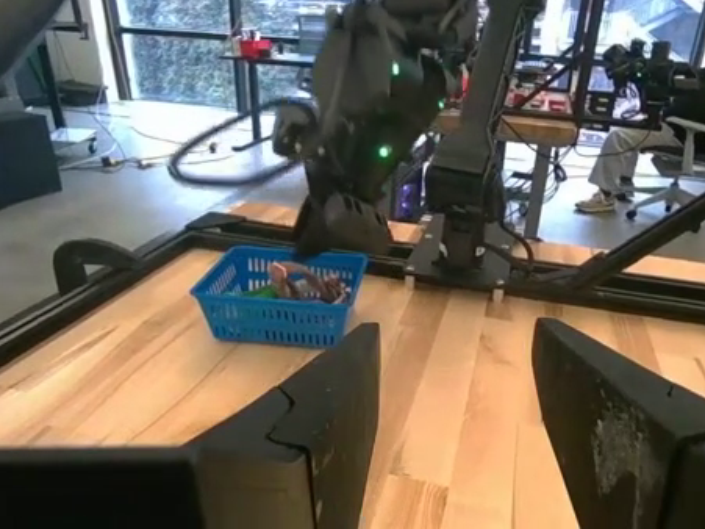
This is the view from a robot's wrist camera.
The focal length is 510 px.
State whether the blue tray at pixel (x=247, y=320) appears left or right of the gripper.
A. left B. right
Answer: A
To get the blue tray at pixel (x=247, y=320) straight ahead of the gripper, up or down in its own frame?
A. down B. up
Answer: A
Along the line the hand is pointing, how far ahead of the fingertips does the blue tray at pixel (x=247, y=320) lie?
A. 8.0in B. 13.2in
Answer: B
